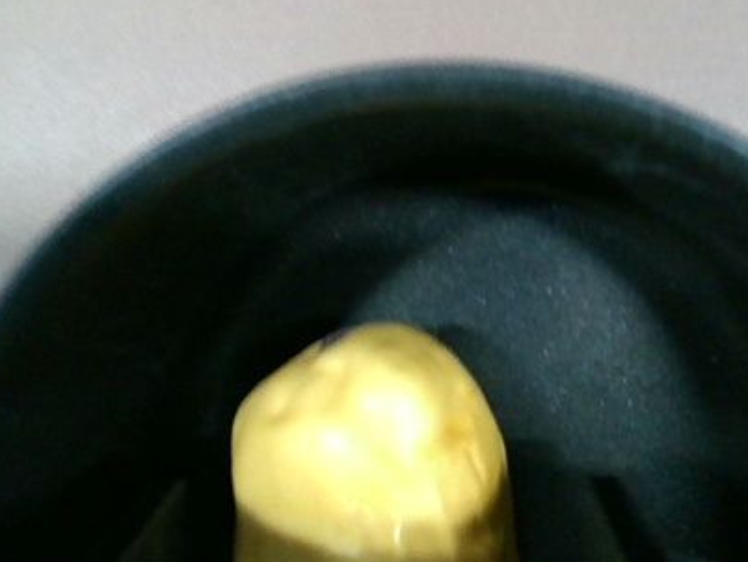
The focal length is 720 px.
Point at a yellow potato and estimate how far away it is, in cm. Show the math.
Position in the image: (376, 471)
Edges: (235, 503), (511, 498)
Span in pixels = √((511 − 235)² + (503 − 498)²) = 276 px
True span ≈ 5.4 cm
Depth = focal length × true span / span in pixels = 720 × 5.4 / 276 = 14.1 cm
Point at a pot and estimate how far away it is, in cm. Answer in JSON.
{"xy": [726, 345], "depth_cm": 16.9}
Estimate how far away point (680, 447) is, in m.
0.17
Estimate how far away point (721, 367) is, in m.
0.17
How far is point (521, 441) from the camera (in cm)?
17.9
